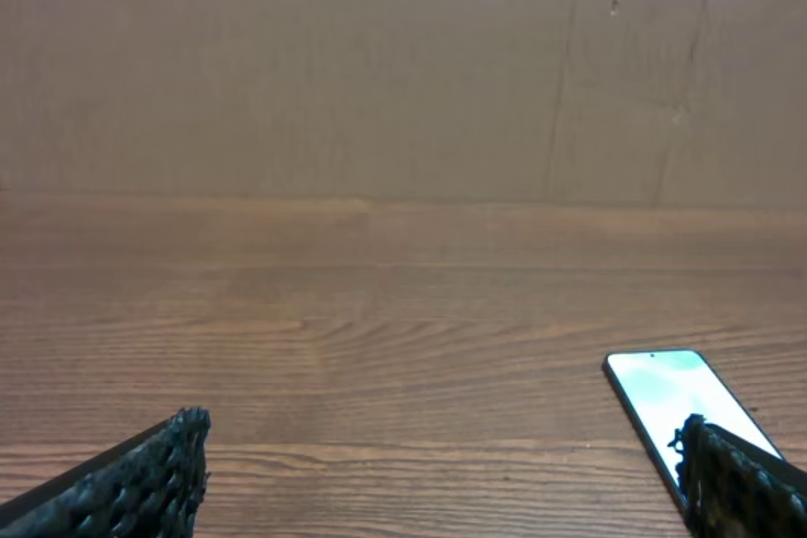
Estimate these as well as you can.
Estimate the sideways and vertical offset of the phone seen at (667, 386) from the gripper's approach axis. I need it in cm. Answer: 14.9 centimeters to the right; 14.9 centimeters down
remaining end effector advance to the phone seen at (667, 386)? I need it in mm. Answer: 197 millimeters
